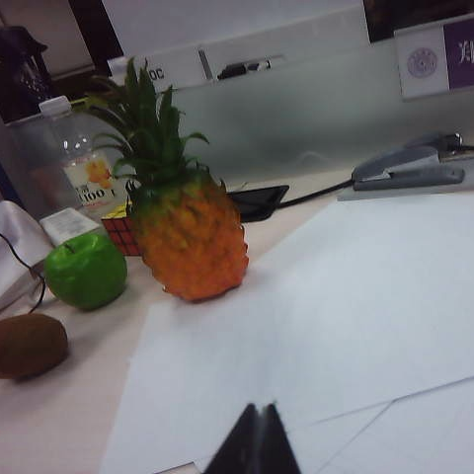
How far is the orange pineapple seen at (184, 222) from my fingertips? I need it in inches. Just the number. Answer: 12.7
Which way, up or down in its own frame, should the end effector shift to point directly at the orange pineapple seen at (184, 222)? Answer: down
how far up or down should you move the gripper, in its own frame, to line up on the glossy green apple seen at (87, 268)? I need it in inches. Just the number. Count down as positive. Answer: 7.4
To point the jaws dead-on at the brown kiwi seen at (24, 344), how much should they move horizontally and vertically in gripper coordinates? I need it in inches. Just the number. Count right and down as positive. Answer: [-9.2, 7.9]
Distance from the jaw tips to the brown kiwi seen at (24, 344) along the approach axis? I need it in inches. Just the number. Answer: 8.4
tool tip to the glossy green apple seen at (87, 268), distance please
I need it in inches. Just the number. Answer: 16.6
